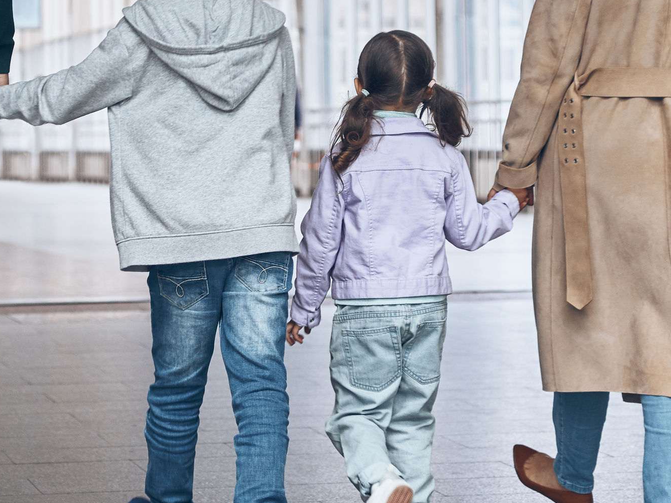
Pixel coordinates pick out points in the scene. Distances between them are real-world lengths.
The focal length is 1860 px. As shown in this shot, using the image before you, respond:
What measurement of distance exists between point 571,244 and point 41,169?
37.8 m

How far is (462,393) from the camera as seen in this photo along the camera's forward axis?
625cm

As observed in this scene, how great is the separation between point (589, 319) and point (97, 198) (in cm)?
2398

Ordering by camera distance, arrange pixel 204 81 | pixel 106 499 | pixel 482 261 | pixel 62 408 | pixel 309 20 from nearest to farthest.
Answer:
pixel 204 81 < pixel 106 499 < pixel 62 408 < pixel 482 261 < pixel 309 20

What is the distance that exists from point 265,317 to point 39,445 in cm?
186

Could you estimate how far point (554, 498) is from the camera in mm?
4074

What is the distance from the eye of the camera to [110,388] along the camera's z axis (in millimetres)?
6433

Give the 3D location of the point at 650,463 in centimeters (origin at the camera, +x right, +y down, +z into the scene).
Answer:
(63, 42, 379)

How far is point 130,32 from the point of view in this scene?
3.40 metres

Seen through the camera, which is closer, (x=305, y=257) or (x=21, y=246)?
(x=305, y=257)

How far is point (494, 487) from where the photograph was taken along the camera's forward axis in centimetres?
453

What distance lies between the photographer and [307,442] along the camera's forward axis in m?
5.21

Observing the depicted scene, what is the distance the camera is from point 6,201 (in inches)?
1057

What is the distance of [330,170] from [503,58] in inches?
842

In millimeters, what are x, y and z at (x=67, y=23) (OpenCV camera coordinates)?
(-6497, -5529, 44694)

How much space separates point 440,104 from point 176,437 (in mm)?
873

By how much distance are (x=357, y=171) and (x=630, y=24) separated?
643mm

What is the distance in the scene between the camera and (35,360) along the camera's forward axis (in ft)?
24.1

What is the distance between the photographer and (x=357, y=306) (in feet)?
12.3

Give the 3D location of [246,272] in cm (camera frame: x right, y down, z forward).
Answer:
(-17, 4, 347)

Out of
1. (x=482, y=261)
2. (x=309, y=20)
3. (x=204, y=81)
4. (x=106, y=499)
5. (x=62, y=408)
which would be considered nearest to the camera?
(x=204, y=81)

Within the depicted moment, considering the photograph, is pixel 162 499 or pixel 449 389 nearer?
pixel 162 499

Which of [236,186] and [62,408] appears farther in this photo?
[62,408]
